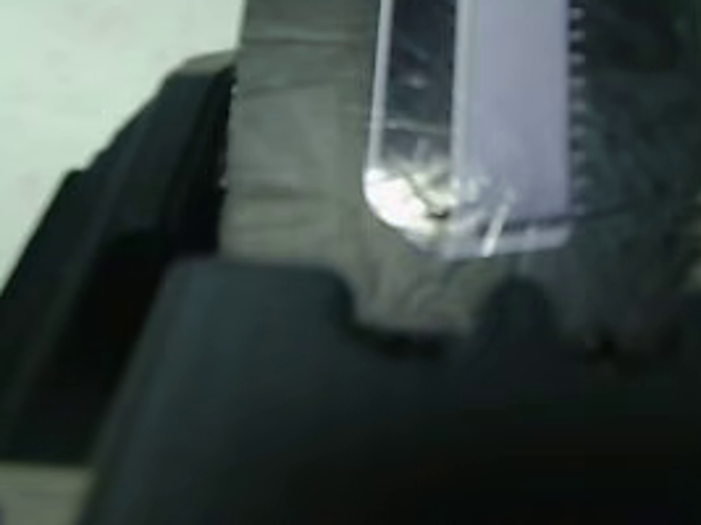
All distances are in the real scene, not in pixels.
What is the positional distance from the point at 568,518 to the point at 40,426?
43 millimetres

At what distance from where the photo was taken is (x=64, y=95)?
134mm

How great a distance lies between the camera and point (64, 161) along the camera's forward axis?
0.434 feet

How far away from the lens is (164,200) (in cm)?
8.2

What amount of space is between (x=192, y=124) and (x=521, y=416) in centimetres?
5.5

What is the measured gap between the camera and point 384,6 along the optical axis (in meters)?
0.09

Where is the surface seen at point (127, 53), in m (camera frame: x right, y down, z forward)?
(-0.038, -0.036, 0.135)

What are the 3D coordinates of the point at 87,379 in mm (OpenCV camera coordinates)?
(-22, 10, 72)

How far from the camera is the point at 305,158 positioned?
8.3cm

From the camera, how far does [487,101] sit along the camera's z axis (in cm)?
8.1

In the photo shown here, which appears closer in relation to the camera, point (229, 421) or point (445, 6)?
point (229, 421)

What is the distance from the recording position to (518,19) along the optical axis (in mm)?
83

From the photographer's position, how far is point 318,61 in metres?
0.09

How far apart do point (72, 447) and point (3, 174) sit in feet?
0.25

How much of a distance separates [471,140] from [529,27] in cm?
1.5

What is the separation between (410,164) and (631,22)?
3.0 centimetres

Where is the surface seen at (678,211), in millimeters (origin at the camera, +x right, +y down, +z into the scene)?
(34, -5, 77)

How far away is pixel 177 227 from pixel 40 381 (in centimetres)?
1.9

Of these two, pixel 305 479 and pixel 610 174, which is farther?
pixel 610 174

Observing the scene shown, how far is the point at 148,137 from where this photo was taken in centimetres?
9.0

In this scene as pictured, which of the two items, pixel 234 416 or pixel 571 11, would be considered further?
pixel 571 11
